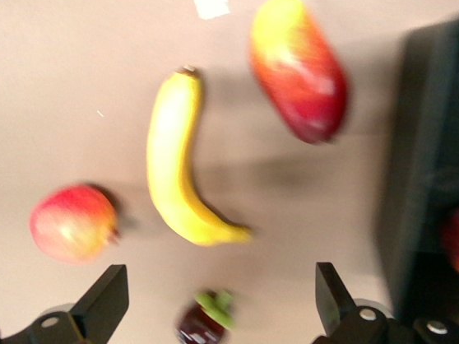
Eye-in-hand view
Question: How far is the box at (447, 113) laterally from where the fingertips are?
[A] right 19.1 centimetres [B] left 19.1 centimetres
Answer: [A] right 19.1 centimetres

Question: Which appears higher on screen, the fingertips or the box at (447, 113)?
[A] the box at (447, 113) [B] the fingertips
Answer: [A] the box at (447, 113)

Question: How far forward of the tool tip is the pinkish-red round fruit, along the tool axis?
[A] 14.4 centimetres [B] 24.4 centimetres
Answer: [A] 14.4 centimetres

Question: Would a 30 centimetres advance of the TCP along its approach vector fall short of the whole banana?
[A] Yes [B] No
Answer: [B] No

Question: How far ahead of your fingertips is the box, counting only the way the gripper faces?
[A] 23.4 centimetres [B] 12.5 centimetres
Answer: [B] 12.5 centimetres

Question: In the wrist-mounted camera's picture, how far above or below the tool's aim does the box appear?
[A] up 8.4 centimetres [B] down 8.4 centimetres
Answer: [A] up 8.4 centimetres

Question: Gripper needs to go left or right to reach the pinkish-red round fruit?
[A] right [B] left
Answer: [B] left

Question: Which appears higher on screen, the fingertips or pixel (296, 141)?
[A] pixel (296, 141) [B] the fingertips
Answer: [A] pixel (296, 141)

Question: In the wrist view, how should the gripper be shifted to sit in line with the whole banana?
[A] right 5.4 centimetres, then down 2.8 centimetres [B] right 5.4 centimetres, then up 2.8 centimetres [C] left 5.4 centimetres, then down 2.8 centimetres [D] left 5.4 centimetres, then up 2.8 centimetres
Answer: [D] left 5.4 centimetres, then up 2.8 centimetres

